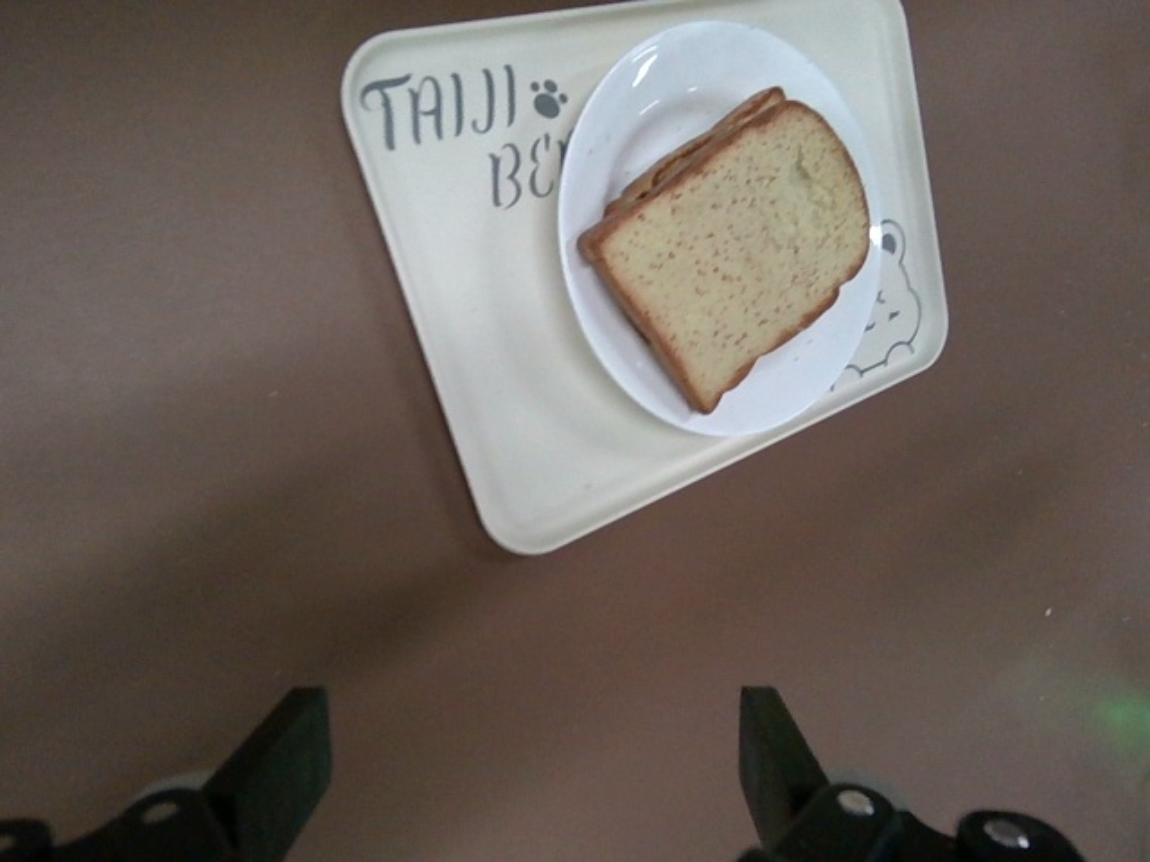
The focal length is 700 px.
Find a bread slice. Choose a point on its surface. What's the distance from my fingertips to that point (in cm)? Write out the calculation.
Where the fingertips would meet: pixel (537, 701), depth: about 16.4 cm
Bread slice: pixel (737, 246), depth: about 35.3 cm
Forward = object depth - fingertip depth = 35.3 - 16.4 = 18.9 cm
Right of the fingertips: about 9.0 cm
Down from the fingertips: about -16.0 cm
Total distance = sqrt(forward^2 + right^2 + down^2) = sqrt(18.9^2 + 9.0^2 + (-16.0)^2) = 26.3 cm
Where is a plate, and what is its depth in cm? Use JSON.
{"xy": [680, 79], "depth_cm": 37.1}
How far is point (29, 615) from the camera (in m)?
0.287
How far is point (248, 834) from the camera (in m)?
0.115
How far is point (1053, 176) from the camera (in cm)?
56.9
